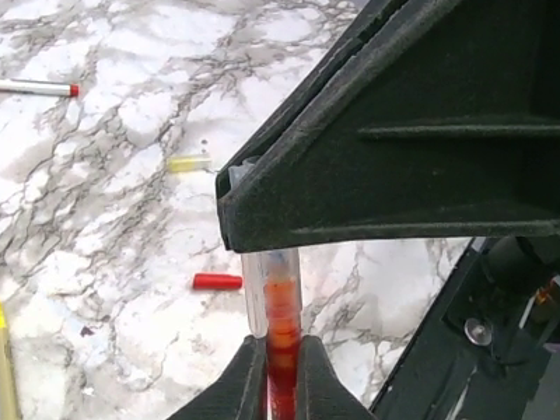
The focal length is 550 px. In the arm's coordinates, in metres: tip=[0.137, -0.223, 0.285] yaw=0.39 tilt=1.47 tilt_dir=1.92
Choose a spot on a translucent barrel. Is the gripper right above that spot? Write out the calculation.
Translucent barrel: at (276, 305)
Going straight down, the gripper lands at: (286, 348)
Error right in the picture ≈ -0.007 m
Error up in the picture ≈ 0.003 m
Picture right, in the arm's axes = (cos(yaw), sin(yaw)) = (cos(0.39), sin(0.39)) = (0.925, 0.380)
Picture up, in the arm's axes = (-sin(yaw), cos(yaw)) = (-0.380, 0.925)
Move = error right * picture right + error up * picture up = -0.007 * (0.925, 0.380) + 0.003 * (-0.380, 0.925) = (-0.008, 0.000) m
Target = tip + move = (0.137, -0.223) + (-0.008, 0.000) = (0.129, -0.223) m
Distance to move = sqrt((-0.008)^2 + 0.000^2) = 0.008 m
Lined up (within 0.02 m)? 0.008 < 0.02, so yes
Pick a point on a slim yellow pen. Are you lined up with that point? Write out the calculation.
Slim yellow pen: at (3, 377)
Going straight down, the gripper lands at: (286, 348)
Error right in the picture ≈ -0.119 m
Error up in the picture ≈ 0.080 m (measured in the arm's xy plane; from this camera angle, the point appears below the landing spot)
Picture right, in the arm's axes = (cos(yaw), sin(yaw)) = (cos(0.39), sin(0.39)) = (0.925, 0.380)
Picture up, in the arm's axes = (-sin(yaw), cos(yaw)) = (-0.380, 0.925)
Move = error right * picture right + error up * picture up = -0.119 * (0.925, 0.380) + 0.080 * (-0.380, 0.925) = (-0.140, 0.029) m
Target = tip + move = (0.137, -0.223) + (-0.140, 0.029) = (-0.003, -0.194) m
Distance to move = sqrt((-0.140)^2 + 0.029^2) = 0.143 m
Lined up (within 0.02 m)? 0.143 >= 0.02, so no
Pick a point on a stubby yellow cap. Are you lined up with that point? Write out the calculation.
Stubby yellow cap: at (191, 161)
Going straight down, the gripper lands at: (286, 348)
Error right in the picture ≈ -0.022 m
Error up in the picture ≈ 0.306 m
Picture right, in the arm's axes = (cos(yaw), sin(yaw)) = (cos(0.39), sin(0.39)) = (0.925, 0.380)
Picture up, in the arm's axes = (-sin(yaw), cos(yaw)) = (-0.380, 0.925)
Move = error right * picture right + error up * picture up = -0.022 * (0.925, 0.380) + 0.306 * (-0.380, 0.925) = (-0.137, 0.275) m
Target = tip + move = (0.137, -0.223) + (-0.137, 0.275) = (0.000, 0.052) m
Distance to move = sqrt((-0.137)^2 + 0.275^2) = 0.307 m
Lined up (within 0.02 m)? 0.307 >= 0.02, so no
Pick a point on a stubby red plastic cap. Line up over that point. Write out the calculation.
Stubby red plastic cap: at (219, 282)
Going straight down, the gripper lands at: (286, 348)
Error right in the picture ≈ 0.016 m (measured in the arm's xy plane; from this camera angle, the point appears left of the landing spot)
Error up in the picture ≈ 0.184 m
Picture right, in the arm's axes = (cos(yaw), sin(yaw)) = (cos(0.39), sin(0.39)) = (0.925, 0.380)
Picture up, in the arm's axes = (-sin(yaw), cos(yaw)) = (-0.380, 0.925)
Move = error right * picture right + error up * picture up = 0.016 * (0.925, 0.380) + 0.184 * (-0.380, 0.925) = (-0.055, 0.176) m
Target = tip + move = (0.137, -0.223) + (-0.055, 0.176) = (0.082, -0.047) m
Distance to move = sqrt((-0.055)^2 + 0.176^2) = 0.184 m
Lined up before the move (within 0.02 m)? 0.184 >= 0.02, so no
